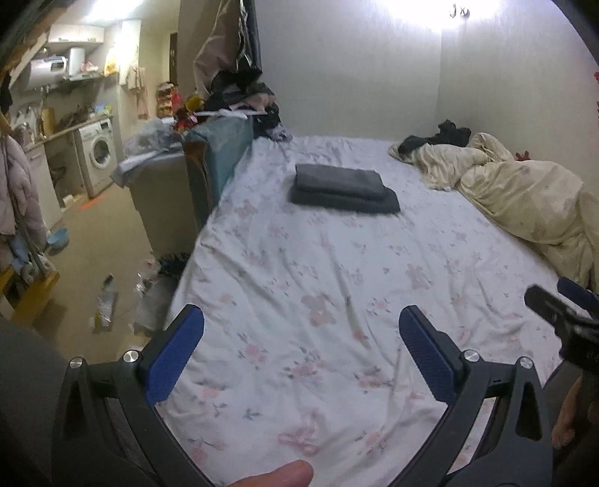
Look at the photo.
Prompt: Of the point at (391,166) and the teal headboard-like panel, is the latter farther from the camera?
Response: no

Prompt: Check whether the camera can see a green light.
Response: no

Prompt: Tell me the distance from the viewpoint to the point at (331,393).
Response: 9.4 inches

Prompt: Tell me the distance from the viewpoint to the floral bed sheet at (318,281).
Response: 16.0 inches

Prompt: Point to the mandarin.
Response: I'd need a view that shows the mandarin, and this one doesn't.

